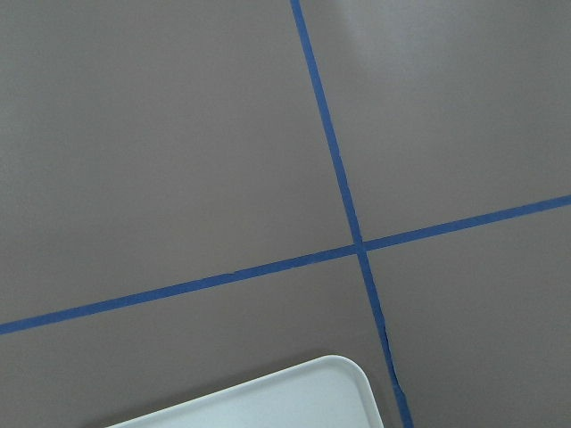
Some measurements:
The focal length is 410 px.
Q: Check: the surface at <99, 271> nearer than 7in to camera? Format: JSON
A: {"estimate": false}
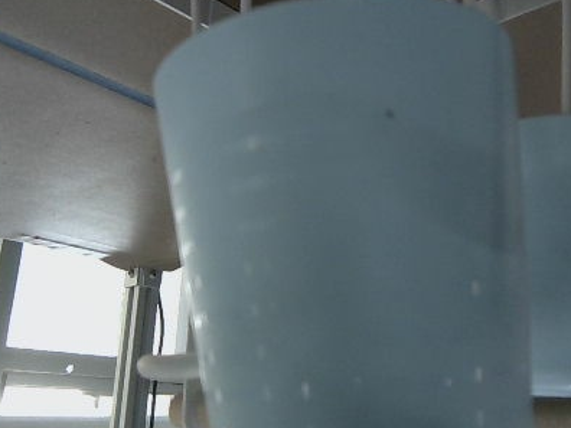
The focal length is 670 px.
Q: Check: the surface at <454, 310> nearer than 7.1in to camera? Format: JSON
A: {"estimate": true}
